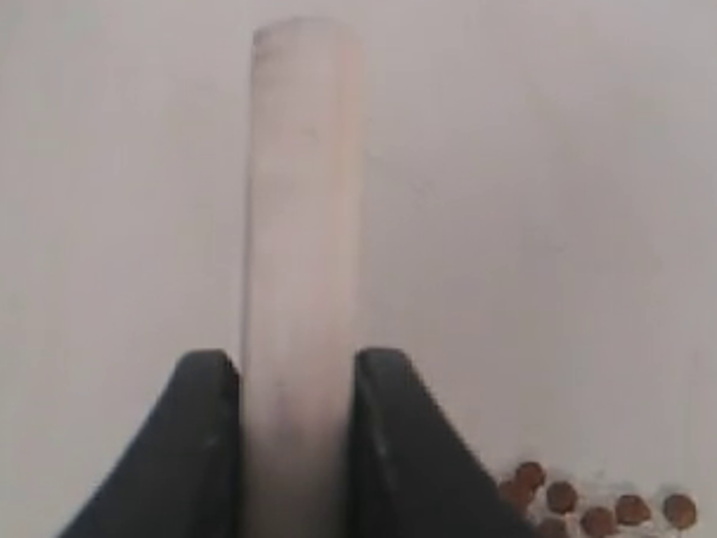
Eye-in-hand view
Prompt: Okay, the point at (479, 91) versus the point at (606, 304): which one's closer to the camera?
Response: point at (606, 304)

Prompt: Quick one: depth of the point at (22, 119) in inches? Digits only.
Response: 21.4

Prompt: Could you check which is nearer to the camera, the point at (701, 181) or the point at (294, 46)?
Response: point at (294, 46)

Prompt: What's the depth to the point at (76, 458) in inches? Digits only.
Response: 14.9

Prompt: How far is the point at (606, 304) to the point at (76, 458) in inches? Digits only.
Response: 6.8

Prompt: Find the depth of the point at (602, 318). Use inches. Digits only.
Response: 13.9

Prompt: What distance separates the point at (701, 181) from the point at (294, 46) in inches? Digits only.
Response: 11.9

